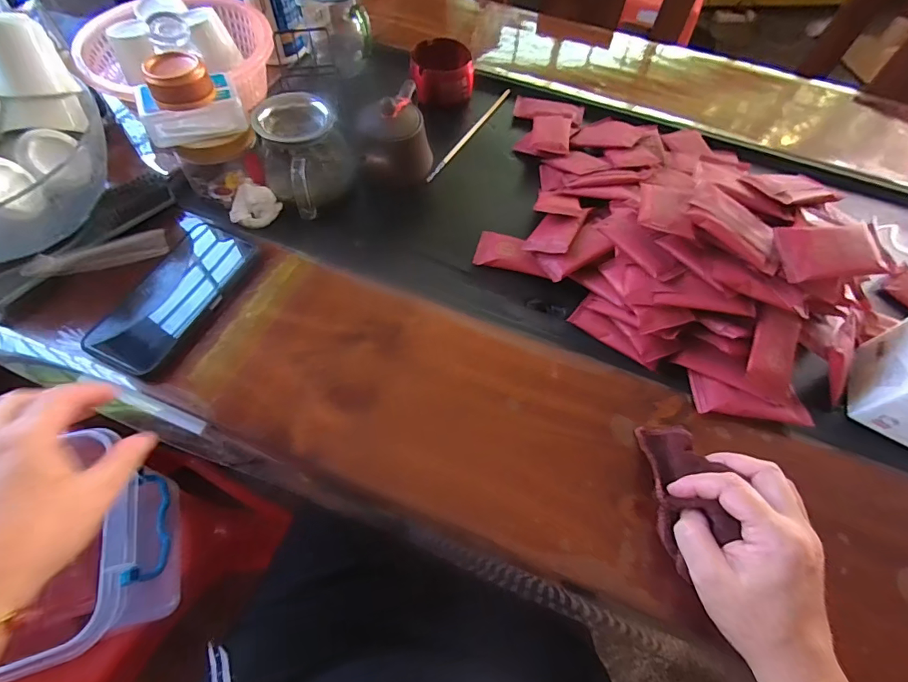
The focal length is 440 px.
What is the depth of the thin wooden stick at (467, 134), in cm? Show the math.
Edge pixels: (510, 90), (426, 182)
Real size: about 16.3 cm
Apparent size = sqrt((510 - 426)^2 + (182 - 90)^2) = 125 px
Distance from the camera = focal length * real size / apparent size = 440 * 16.3 / 125 = 57.4 cm
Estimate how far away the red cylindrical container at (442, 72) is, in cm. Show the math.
Edge pixels: (442, 37), (442, 107)
Real size: about 9.6 cm
Apparent size = 107 - 37 = 70 px
Distance from the camera = focal length * real size / apparent size = 440 * 9.6 / 70 = 60.3 cm
